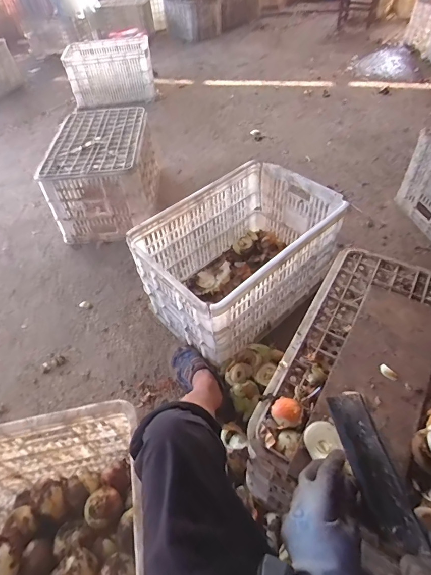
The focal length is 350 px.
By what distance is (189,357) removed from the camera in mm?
879

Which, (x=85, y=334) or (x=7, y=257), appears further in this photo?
(x=7, y=257)

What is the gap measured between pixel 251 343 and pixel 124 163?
685 millimetres

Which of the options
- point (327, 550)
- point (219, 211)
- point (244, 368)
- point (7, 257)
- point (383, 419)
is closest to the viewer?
point (327, 550)

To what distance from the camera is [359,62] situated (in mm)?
2323

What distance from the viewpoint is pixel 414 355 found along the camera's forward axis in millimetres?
589

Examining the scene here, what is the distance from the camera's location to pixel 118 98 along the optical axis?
1.97 metres

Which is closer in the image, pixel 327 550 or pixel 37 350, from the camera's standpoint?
pixel 327 550

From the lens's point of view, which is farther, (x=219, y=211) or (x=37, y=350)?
(x=219, y=211)

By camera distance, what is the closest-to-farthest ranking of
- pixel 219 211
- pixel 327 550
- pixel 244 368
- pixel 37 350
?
pixel 327 550 → pixel 244 368 → pixel 37 350 → pixel 219 211

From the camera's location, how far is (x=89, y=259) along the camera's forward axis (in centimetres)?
114.7

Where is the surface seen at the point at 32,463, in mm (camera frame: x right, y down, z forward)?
(-350, 334, 680)

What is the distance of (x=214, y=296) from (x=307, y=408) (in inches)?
20.49

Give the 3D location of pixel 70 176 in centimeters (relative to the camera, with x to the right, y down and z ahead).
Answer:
(-46.3, -35.5, 109.9)

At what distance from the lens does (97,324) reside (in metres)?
1.01

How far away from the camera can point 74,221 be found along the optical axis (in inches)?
44.74

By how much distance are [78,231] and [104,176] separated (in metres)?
0.20

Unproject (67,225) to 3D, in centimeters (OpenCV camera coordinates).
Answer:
(-48.7, -20.4, 114.2)

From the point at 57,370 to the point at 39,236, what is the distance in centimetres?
53.6

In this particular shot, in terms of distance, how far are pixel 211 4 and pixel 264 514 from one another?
2826mm

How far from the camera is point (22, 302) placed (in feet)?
3.40

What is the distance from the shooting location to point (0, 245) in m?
1.20

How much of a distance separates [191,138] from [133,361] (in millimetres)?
1170
